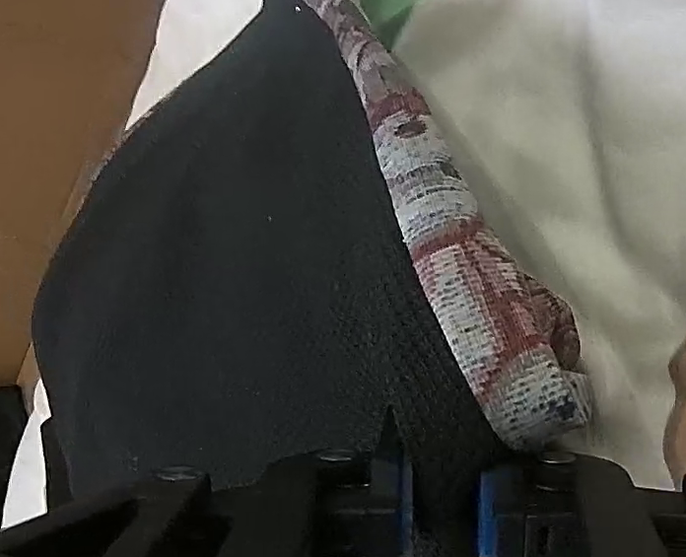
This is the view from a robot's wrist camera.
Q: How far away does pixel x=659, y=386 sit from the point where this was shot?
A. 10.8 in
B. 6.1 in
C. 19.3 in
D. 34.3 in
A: B
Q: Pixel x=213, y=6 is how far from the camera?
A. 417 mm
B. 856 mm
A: A
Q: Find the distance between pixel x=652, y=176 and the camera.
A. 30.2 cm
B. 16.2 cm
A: B
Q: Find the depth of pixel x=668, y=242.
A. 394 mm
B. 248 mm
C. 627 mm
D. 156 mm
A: D
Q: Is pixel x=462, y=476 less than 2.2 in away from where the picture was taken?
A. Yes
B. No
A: B
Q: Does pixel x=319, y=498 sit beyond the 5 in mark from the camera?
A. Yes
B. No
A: B
